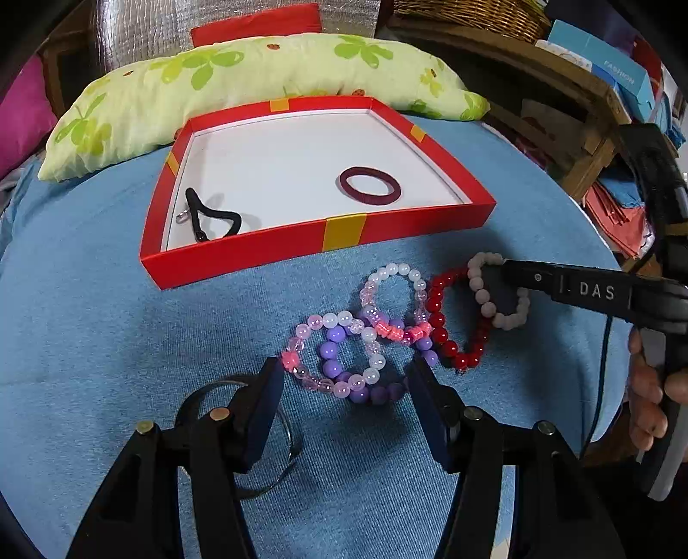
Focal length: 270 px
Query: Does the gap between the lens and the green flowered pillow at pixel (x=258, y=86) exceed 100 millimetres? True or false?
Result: true
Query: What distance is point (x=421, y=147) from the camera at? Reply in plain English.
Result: Measured from the camera, point (x=421, y=147) is 255 millimetres away.
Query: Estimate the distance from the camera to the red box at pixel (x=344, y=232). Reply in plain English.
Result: In camera coordinates, the red box at pixel (x=344, y=232) has a depth of 160 millimetres.
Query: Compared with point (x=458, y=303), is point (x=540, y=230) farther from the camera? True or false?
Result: true
